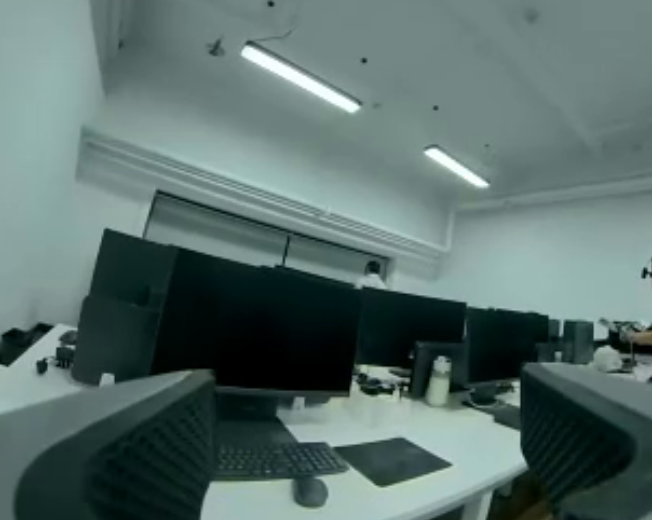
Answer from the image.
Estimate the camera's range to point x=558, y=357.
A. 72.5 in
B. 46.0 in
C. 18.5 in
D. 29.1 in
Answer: A.
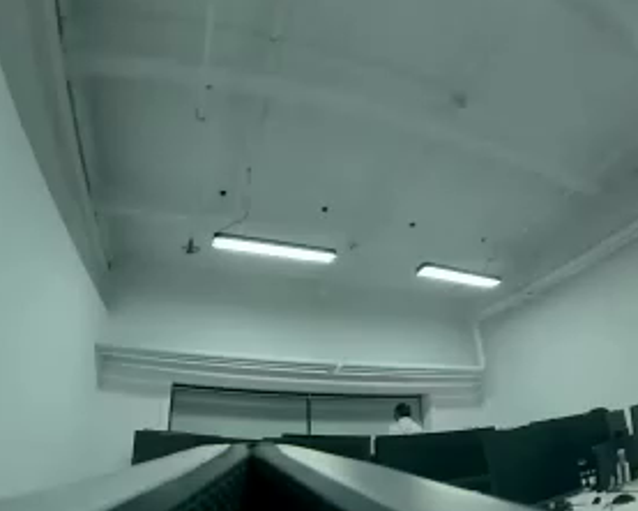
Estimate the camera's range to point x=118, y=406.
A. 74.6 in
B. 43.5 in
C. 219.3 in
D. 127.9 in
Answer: D.
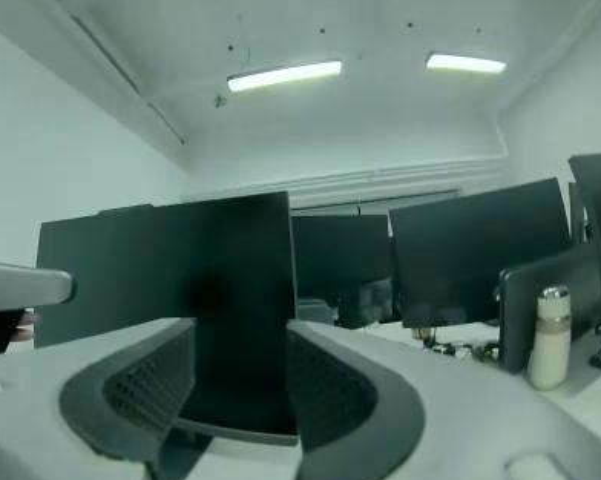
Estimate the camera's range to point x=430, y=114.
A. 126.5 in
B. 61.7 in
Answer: A.
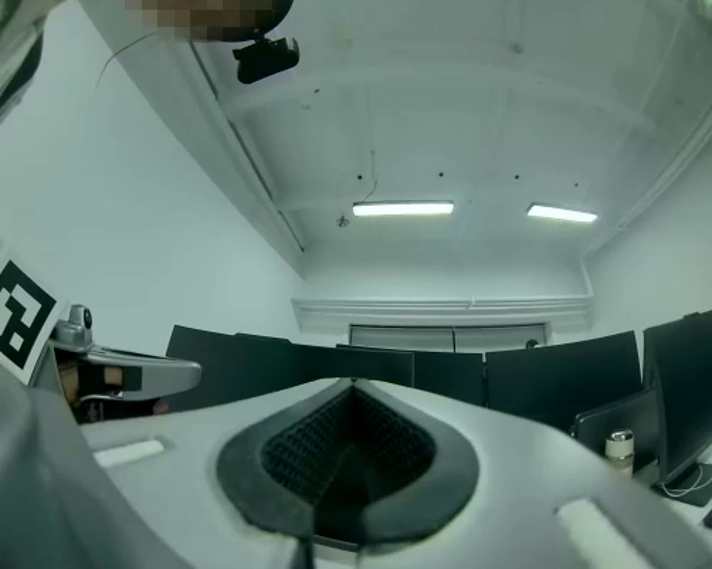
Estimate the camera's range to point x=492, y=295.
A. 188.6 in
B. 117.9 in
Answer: B.
